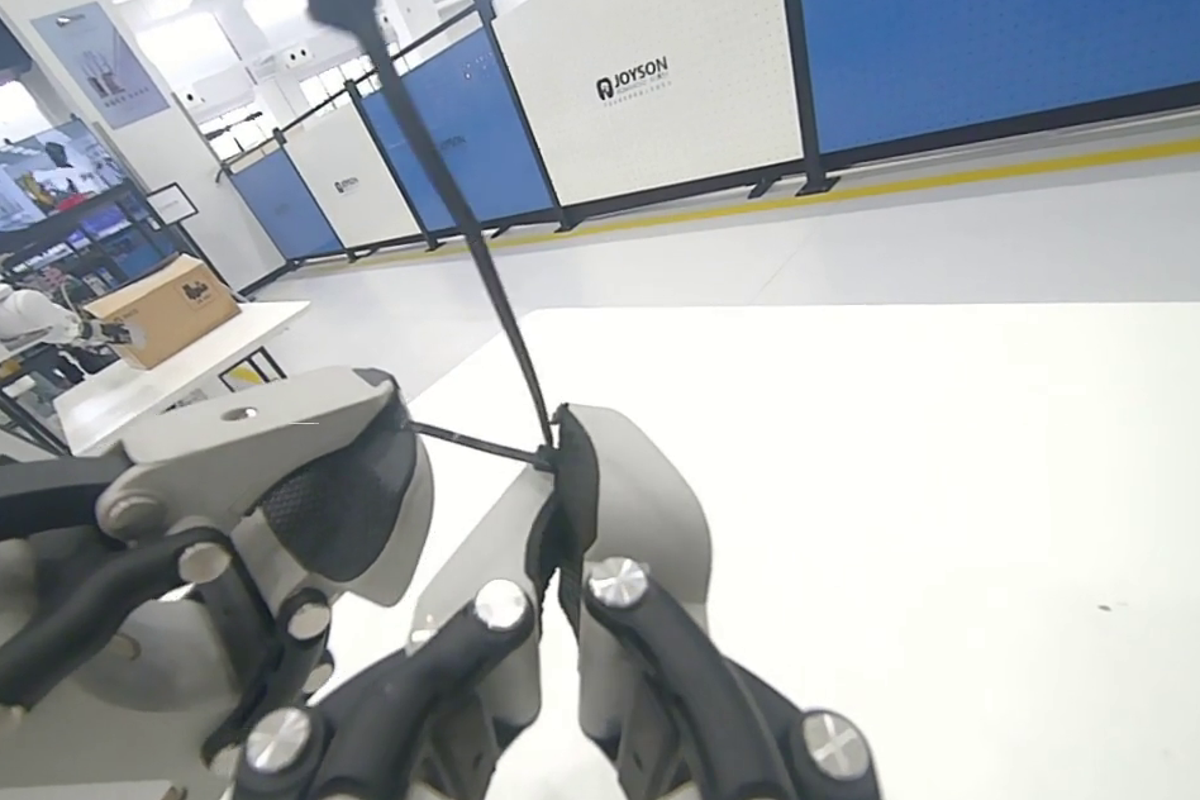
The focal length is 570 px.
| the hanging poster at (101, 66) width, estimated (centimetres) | 46.1 |
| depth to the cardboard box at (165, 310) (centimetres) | 144.5 |
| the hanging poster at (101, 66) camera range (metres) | 4.140 |
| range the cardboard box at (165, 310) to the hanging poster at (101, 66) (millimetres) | 4412 |
